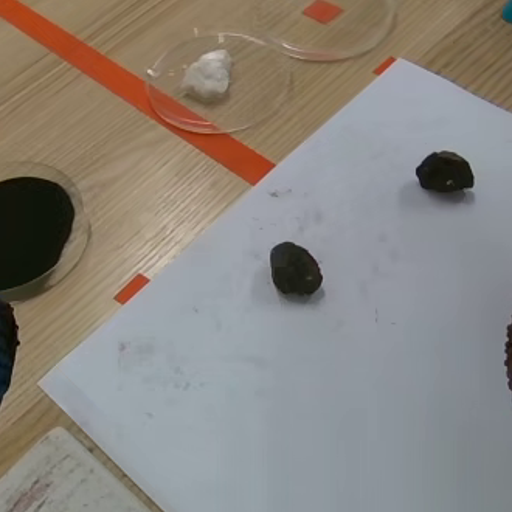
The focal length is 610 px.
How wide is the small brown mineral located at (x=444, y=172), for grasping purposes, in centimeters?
Approx. 3 cm
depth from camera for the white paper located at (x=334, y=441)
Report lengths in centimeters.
Approx. 27 cm
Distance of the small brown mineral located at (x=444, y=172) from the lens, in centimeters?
Approx. 32 cm
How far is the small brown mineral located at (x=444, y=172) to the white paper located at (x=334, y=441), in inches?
Approx. 6 in
